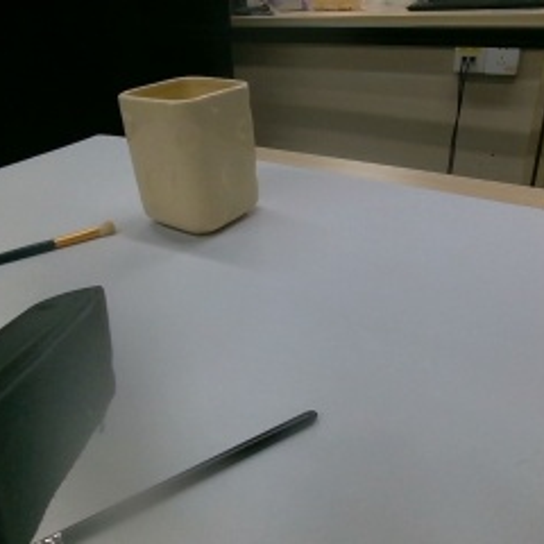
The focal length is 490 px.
- What would you say the width of the cup is (mm)? Answer in JSON.
- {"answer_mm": 96}
